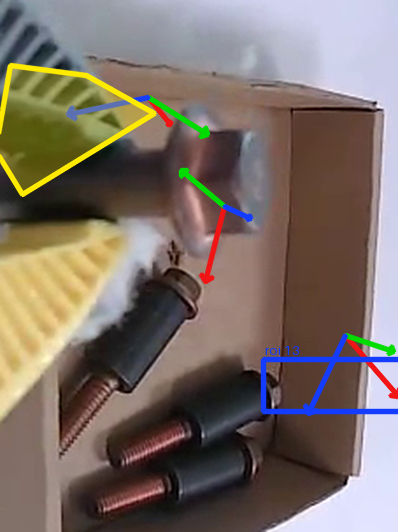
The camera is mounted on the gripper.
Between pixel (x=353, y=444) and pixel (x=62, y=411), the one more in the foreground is pixel (x=62, y=411).
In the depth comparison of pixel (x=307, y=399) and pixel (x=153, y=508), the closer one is pixel (x=153, y=508).
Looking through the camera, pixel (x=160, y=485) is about 29.3 centimeters away.
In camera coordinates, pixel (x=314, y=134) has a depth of 33.1 centimeters.
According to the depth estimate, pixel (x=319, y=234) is 33.3 centimeters from the camera.
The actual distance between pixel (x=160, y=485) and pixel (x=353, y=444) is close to 8.6 centimeters.
